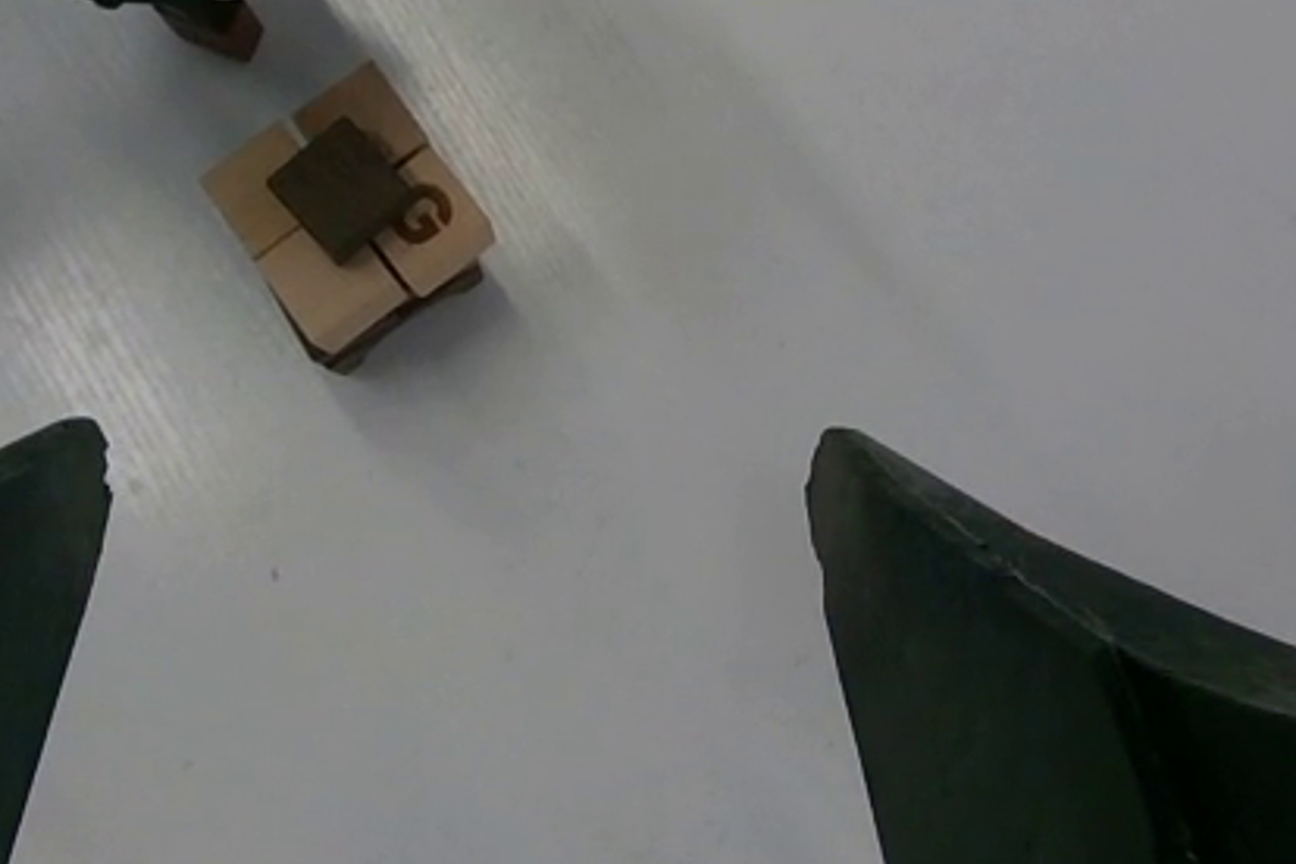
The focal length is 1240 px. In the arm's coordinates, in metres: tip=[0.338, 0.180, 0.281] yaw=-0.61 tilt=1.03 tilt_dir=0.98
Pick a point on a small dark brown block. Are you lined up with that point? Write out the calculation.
Small dark brown block: at (342, 189)
Where the gripper would land, going straight down: (523, 475)
Error right in the image ≈ -0.047 m
Error up in the image ≈ 0.077 m
Image right, in the arm's axes = (cos(yaw), sin(yaw)) = (cos(-0.61), sin(-0.61)) = (0.820, -0.573)
Image up, in the arm's axes = (-sin(yaw), cos(yaw)) = (0.573, 0.820)
Move = error right * image right + error up * image up = -0.047 * (0.820, -0.573) + 0.077 * (0.573, 0.820) = (0.006, 0.090) m
New position = tip + move = (0.338, 0.180) + (0.006, 0.090) = (0.344, 0.270) m
Distance to move = sqrt(0.006^2 + 0.090^2) = 0.090 m
Lined up (within 0.02 m)? 0.090 >= 0.02, so no
